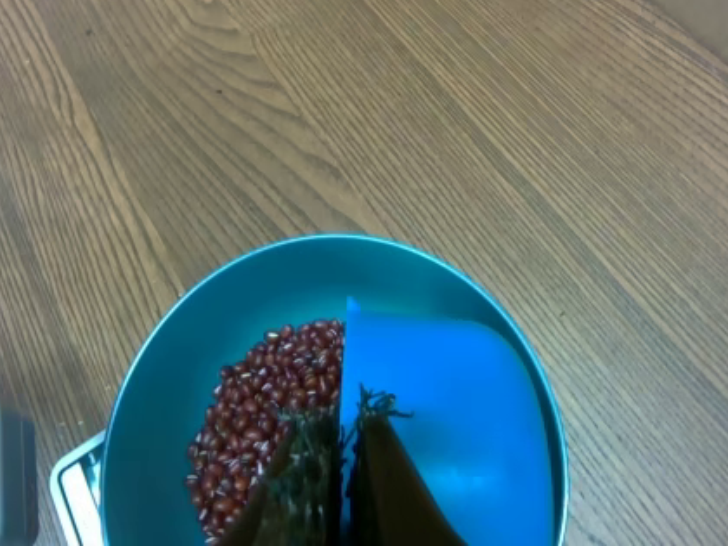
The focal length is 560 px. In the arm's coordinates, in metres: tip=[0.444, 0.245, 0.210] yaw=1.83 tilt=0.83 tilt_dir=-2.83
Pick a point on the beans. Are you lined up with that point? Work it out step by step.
Beans: pixel (259, 416)
Going straight down, the gripper lands at: (377, 458)
Offset right in the image ≈ -0.053 m
Offset up in the image ≈ 0.016 m
Image right, in the arm's axes = (cos(yaw), sin(yaw)) = (cos(1.83), sin(1.83)) = (-0.256, 0.967)
Image up, in the arm's axes = (-sin(yaw), cos(yaw)) = (-0.967, -0.256)
Move = offset right × image right + offset up × image up = -0.053 × (-0.256, 0.967) + 0.016 × (-0.967, -0.256) = (-0.002, -0.055) m
Goal = tip + move = (0.444, 0.245) + (-0.002, -0.055) = (0.442, 0.190) m
Length of the move = √((-0.002)² + (-0.055)²) = 0.055 m
Lined up (within 0.02 m)? 0.055 ≥ 0.02, so no
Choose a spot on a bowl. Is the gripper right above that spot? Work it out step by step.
Bowl: pixel (162, 390)
Going straight down, the gripper lands at: (377, 458)
Offset right in the image ≈ -0.089 m
Offset up in the image ≈ 0.025 m
Image right, in the arm's axes = (cos(yaw), sin(yaw)) = (cos(1.83), sin(1.83)) = (-0.256, 0.967)
Image up, in the arm's axes = (-sin(yaw), cos(yaw)) = (-0.967, -0.256)
Move = offset right × image right + offset up × image up = -0.089 × (-0.256, 0.967) + 0.025 × (-0.967, -0.256) = (-0.001, -0.092) m
Goal = tip + move = (0.444, 0.245) + (-0.001, -0.092) = (0.443, 0.153) m
Length of the move = √((-0.001)² + (-0.092)²) = 0.092 m
Lined up (within 0.02 m)? 0.092 ≥ 0.02, so no
